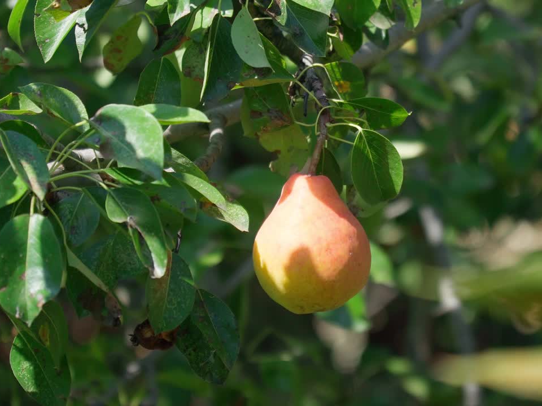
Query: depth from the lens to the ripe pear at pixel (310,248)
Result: The camera is 70.2 centimeters from the ripe pear at pixel (310,248).
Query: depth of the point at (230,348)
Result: The camera is 75.2 centimeters from the point at (230,348).
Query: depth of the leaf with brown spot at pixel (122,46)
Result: The camera is 86.7 centimeters from the leaf with brown spot at pixel (122,46).
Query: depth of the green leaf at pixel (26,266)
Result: The camera is 63.6 centimeters from the green leaf at pixel (26,266).
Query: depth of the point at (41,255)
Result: The camera is 63.7 centimeters from the point at (41,255).
